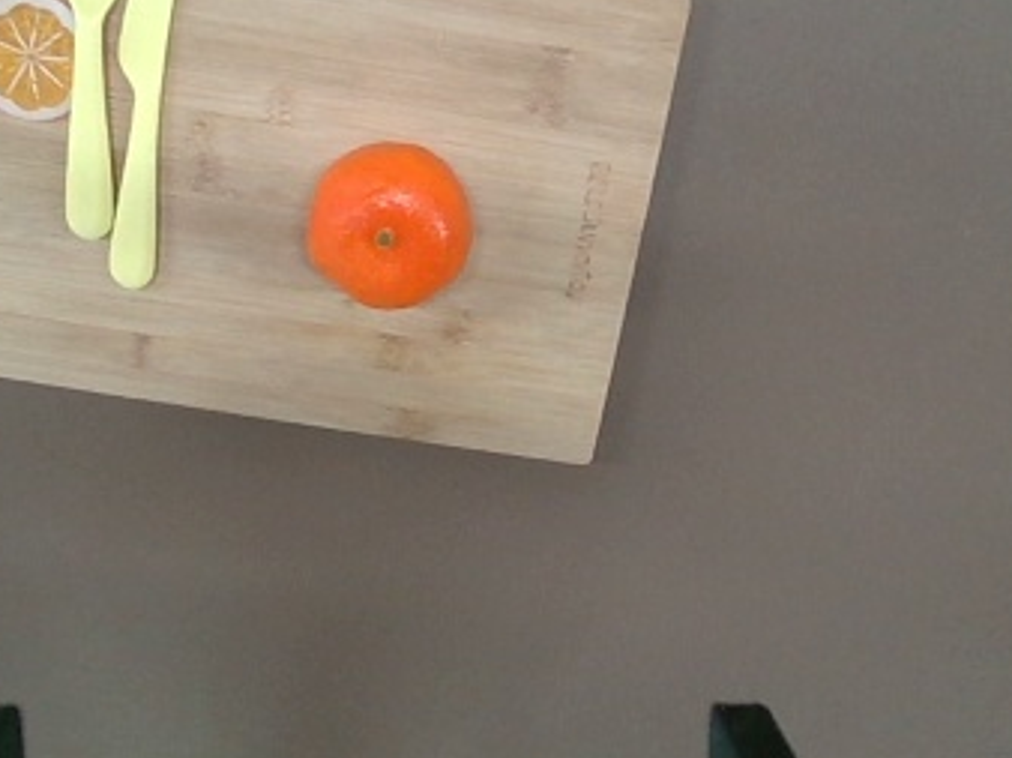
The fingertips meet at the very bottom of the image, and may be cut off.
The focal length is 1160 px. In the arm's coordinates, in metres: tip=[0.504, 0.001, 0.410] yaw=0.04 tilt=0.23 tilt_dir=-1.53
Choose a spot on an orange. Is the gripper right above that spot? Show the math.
Orange: pixel (390, 220)
Going straight down, the gripper lands at: (417, 181)
Gap right in the image ≈ -0.012 m
Gap up in the image ≈ -0.015 m
Image right, in the arm's axes = (cos(yaw), sin(yaw)) = (cos(0.04), sin(0.04)) = (0.999, 0.040)
Image up, in the arm's axes = (-sin(yaw), cos(yaw)) = (-0.040, 0.999)
Move = gap right * image right + gap up * image up = -0.012 * (0.999, 0.040) + (-0.015) * (-0.040, 0.999) = (-0.011, -0.015) m
Target = tip + move = (0.504, 0.001) + (-0.011, -0.015) = (0.493, -0.014) m
Distance to move = sqrt((-0.011)^2 + (-0.015)^2) = 0.019 m
Lined up (within 0.02 m)? 0.019 < 0.02, so yes
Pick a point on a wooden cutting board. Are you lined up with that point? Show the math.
Wooden cutting board: pixel (324, 40)
Going straight down, the gripper lands at: (417, 181)
Gap right in the image ≈ -0.042 m
Gap up in the image ≈ 0.057 m
Image right, in the arm's axes = (cos(yaw), sin(yaw)) = (cos(0.04), sin(0.04)) = (0.999, 0.040)
Image up, in the arm's axes = (-sin(yaw), cos(yaw)) = (-0.040, 0.999)
Move = gap right * image right + gap up * image up = -0.042 * (0.999, 0.040) + 0.057 * (-0.040, 0.999) = (-0.044, 0.055) m
Target = tip + move = (0.504, 0.001) + (-0.044, 0.055) = (0.460, 0.056) m
Distance to move = sqrt((-0.044)^2 + 0.055^2) = 0.070 m
Lined up (within 0.02 m)? 0.070 >= 0.02, so no
